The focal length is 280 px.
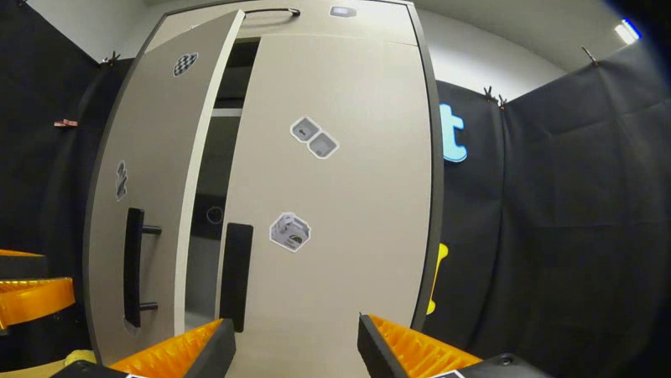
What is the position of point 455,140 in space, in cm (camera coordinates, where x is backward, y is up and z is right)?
(-106.5, 23.8, 53.1)

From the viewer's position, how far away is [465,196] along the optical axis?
102.0cm

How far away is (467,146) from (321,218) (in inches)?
40.51

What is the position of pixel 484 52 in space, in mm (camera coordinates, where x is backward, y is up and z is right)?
(-1313, 985, 1006)

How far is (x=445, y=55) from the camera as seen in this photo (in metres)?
1.246

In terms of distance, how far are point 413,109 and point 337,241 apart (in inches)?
8.56

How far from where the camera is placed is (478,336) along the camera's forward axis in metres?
0.873

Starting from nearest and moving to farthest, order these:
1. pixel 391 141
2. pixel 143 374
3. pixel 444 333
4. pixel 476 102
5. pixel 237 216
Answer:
pixel 143 374 < pixel 237 216 < pixel 391 141 < pixel 444 333 < pixel 476 102

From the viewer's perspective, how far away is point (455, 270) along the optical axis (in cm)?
95.4

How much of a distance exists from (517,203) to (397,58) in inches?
37.94

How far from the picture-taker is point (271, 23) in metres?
0.401

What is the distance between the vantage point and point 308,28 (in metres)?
0.398

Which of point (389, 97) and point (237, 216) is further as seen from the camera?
point (389, 97)

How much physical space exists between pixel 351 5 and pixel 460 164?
851 mm

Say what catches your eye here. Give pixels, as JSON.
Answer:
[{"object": "cabinet", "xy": [340, 227]}]

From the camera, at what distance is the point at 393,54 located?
364mm

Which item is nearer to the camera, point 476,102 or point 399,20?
point 399,20

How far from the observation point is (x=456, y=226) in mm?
991
